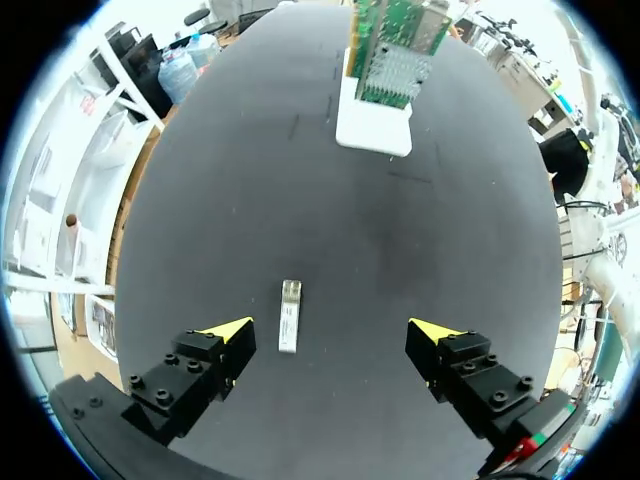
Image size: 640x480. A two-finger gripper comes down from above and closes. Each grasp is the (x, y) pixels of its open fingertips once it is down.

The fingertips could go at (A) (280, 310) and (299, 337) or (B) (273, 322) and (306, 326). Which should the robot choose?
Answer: B

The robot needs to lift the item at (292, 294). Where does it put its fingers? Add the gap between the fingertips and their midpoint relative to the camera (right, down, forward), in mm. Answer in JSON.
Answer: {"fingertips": [[268, 314], [313, 318]], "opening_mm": 36, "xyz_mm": [-31, 57, 159]}

